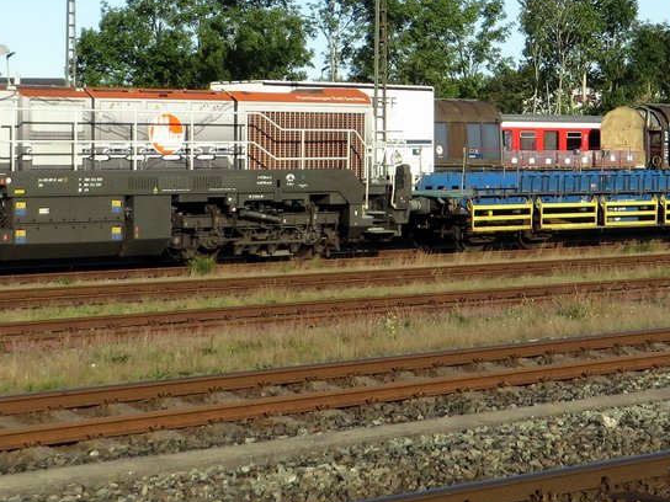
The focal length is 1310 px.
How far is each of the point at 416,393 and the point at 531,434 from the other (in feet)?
6.28

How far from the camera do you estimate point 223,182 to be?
21.7 meters

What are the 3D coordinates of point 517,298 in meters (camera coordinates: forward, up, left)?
(19.23, -0.68, -2.63)

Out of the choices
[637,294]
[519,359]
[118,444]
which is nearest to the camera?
[118,444]

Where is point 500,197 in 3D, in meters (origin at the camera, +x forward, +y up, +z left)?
(27.93, 1.14, -3.47)

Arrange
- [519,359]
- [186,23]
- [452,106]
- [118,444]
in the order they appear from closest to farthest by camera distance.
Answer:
[118,444] < [519,359] < [452,106] < [186,23]

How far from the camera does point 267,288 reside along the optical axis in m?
19.7

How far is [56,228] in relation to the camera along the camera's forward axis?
783 inches

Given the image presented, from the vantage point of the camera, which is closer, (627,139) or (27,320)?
(27,320)

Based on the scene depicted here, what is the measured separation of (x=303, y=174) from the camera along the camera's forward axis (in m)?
22.7

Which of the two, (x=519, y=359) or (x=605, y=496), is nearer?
(x=605, y=496)

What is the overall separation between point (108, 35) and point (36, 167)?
27.2 metres

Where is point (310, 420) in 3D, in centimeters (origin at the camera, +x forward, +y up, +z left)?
(1119, -143, 21)

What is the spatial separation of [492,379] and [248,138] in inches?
434

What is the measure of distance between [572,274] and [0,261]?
9871mm

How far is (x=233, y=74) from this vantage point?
47.2 metres

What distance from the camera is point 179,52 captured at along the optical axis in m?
46.6

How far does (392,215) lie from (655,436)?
14021 millimetres

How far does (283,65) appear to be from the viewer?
48275mm

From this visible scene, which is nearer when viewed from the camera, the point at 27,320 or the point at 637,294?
the point at 27,320

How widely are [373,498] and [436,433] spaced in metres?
2.69

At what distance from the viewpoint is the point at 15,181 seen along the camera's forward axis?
19.3 meters

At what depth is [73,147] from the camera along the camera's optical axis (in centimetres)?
2047
